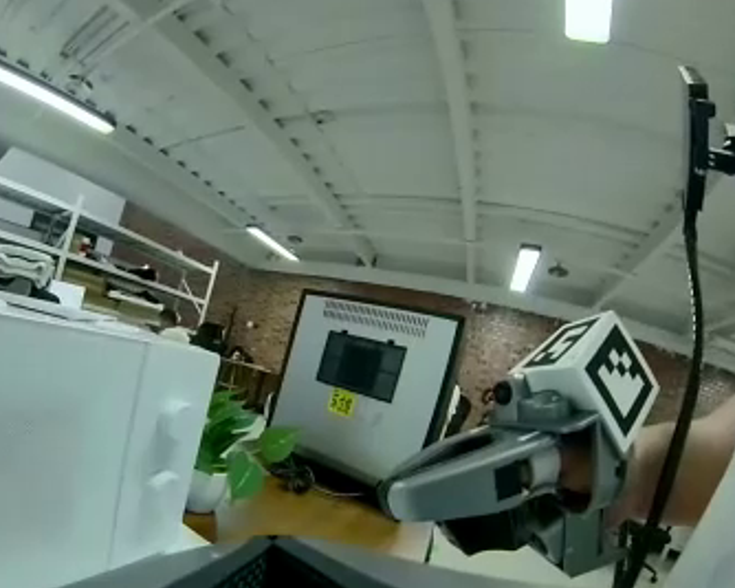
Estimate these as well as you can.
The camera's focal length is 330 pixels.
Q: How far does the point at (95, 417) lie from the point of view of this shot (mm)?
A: Roughly 184 mm.
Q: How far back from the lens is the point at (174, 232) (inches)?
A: Roughly 176.9 in.
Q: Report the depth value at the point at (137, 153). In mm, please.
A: Roughly 3048 mm.
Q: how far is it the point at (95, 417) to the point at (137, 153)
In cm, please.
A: Roughly 397.7 cm.
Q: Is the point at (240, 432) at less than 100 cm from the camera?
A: Yes.
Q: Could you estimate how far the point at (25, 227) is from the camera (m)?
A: Roughly 2.601 m.
